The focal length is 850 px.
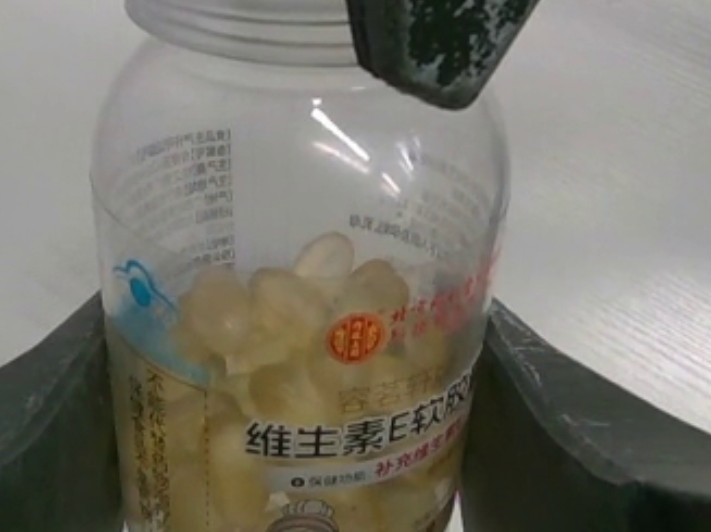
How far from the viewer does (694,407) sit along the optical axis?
1.373 ft

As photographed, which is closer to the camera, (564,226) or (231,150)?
(231,150)

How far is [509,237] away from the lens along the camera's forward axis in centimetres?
44.0

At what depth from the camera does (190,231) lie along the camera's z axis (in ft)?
0.302

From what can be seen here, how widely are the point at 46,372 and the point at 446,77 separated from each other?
0.191 ft

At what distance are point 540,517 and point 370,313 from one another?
27 millimetres

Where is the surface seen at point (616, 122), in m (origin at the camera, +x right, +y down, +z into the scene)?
(0.137, -0.076, 0.448)

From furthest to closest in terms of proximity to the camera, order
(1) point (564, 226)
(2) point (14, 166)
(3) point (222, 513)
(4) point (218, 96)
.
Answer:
(2) point (14, 166), (1) point (564, 226), (3) point (222, 513), (4) point (218, 96)

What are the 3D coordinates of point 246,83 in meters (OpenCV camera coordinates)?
(-0.011, -0.019, 0.086)

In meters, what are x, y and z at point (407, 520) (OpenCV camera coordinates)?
(0.007, 0.033, 0.116)

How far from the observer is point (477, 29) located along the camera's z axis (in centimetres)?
7.9

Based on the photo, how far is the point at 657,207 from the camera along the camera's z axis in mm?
438

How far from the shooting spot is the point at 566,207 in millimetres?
441

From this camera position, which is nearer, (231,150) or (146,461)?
(231,150)

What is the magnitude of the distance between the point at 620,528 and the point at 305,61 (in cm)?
5.0

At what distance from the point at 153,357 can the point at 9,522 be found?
27mm

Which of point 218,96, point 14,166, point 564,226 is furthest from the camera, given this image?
point 14,166

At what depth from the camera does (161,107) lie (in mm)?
90

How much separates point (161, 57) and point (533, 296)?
36.3 centimetres

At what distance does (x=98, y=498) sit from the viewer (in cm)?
11.0

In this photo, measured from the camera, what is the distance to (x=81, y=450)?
101 mm

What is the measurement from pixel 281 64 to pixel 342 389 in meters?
0.038

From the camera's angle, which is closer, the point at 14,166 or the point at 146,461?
the point at 146,461
